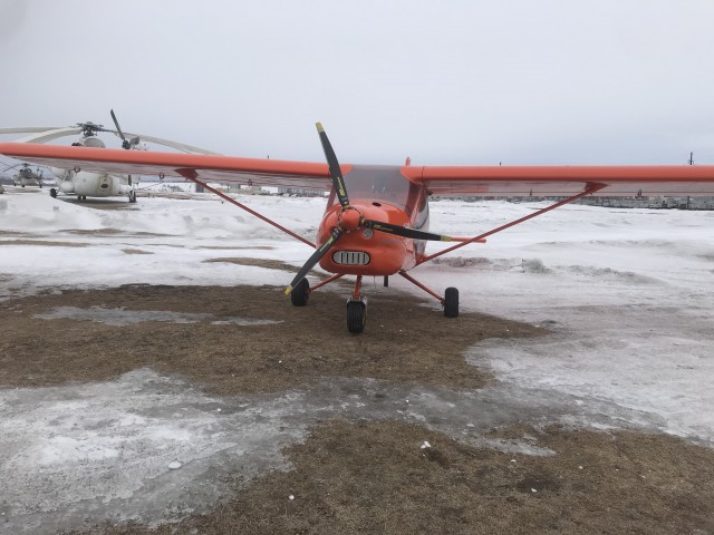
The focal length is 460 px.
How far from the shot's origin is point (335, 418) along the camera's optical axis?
3.80 meters

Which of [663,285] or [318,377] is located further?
[663,285]

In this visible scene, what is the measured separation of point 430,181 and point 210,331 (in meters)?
4.24

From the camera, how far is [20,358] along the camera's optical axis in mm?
4895

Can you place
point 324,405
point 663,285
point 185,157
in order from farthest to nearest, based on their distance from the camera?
point 663,285 > point 185,157 > point 324,405

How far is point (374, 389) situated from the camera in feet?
14.6

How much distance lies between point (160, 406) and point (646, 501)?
11.9 ft

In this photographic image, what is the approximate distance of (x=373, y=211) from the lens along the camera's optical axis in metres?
6.10

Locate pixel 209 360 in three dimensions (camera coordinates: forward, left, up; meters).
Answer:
(5.04, 1.63, -1.03)

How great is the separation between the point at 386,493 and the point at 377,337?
350 cm

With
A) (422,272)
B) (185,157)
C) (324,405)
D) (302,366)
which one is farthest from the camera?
(422,272)

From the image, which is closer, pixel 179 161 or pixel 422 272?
pixel 179 161

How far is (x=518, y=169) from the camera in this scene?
7.21 meters

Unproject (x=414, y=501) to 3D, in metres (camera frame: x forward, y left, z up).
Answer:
(2.77, -0.35, -1.41)

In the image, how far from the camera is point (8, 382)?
4.23 meters

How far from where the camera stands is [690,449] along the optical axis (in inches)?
136

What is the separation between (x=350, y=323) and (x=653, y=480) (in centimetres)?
394

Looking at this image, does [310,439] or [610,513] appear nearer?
[610,513]

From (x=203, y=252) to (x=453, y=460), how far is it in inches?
480

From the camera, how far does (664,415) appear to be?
4047 mm

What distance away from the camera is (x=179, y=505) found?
2.63m

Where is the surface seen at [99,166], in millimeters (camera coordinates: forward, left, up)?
(8875, 4982, 1956)

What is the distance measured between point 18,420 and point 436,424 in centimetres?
327
